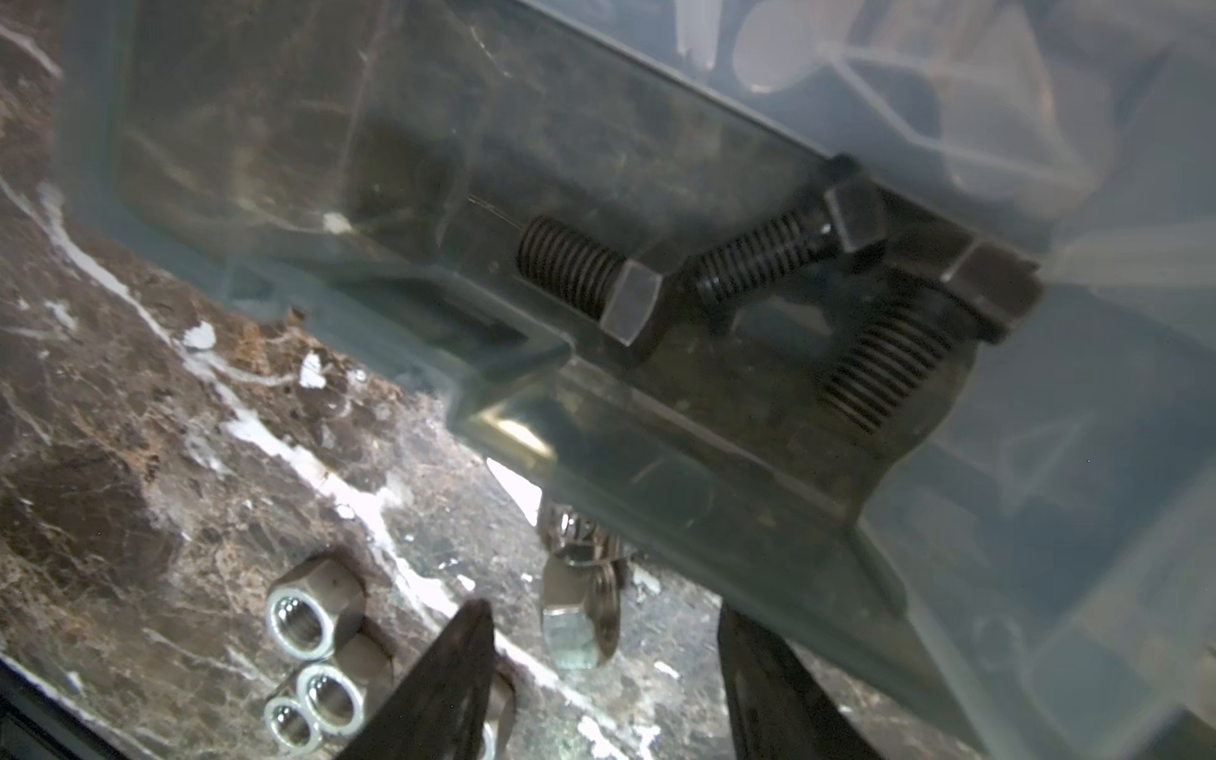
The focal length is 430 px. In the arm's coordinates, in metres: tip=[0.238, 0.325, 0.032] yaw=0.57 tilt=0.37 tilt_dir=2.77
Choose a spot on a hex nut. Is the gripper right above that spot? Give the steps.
Hex nut: pixel (580, 592)
Going straight down, the gripper lands at: (602, 623)
Gap right in the picture ≈ -0.006 m
Gap up in the picture ≈ 0.006 m
Picture right, in the arm's axes = (cos(yaw), sin(yaw)) = (cos(0.57), sin(0.57)) = (0.842, 0.540)
Picture up, in the arm's axes = (-sin(yaw), cos(yaw)) = (-0.540, 0.842)
Move = gap right * picture right + gap up * picture up = -0.006 * (0.842, 0.540) + 0.006 * (-0.540, 0.842) = (-0.008, 0.002) m
Target = tip + move = (0.238, 0.325) + (-0.008, 0.002) = (0.230, 0.327) m
Distance to move = sqrt((-0.008)^2 + 0.002^2) = 0.008 m
Lined up (within 0.02 m)? 0.008 < 0.02, so yes
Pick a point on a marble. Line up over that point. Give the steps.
Marble: pixel (192, 465)
Going straight down, the gripper lands at: (602, 623)
Gap right in the picture ≈ -0.140 m
Gap up in the picture ≈ 0.016 m
Picture right, in the arm's axes = (cos(yaw), sin(yaw)) = (cos(0.57), sin(0.57)) = (0.842, 0.540)
Picture up, in the arm's axes = (-sin(yaw), cos(yaw)) = (-0.540, 0.842)
Move = gap right * picture right + gap up * picture up = -0.140 * (0.842, 0.540) + 0.016 * (-0.540, 0.842) = (-0.127, -0.062) m
Target = tip + move = (0.238, 0.325) + (-0.127, -0.062) = (0.111, 0.263) m
Distance to move = sqrt((-0.127)^2 + (-0.062)^2) = 0.141 m
Lined up before the move (within 0.02 m)? 0.141 >= 0.02, so no
